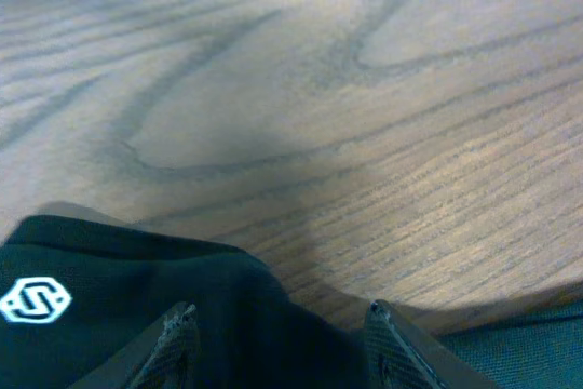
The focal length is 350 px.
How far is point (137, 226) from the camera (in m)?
0.139
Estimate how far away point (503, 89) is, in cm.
15.9
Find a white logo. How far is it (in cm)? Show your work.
Location: (35, 303)
Endpoints: (34, 277), (34, 323)
Size in pixels = 323 - 277 = 46 px
Actual size ≈ 1.6 cm
Depth = focal length * actual size / size in pixels = 350 * 1.6 / 46 = 12.2 cm
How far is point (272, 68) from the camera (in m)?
0.161
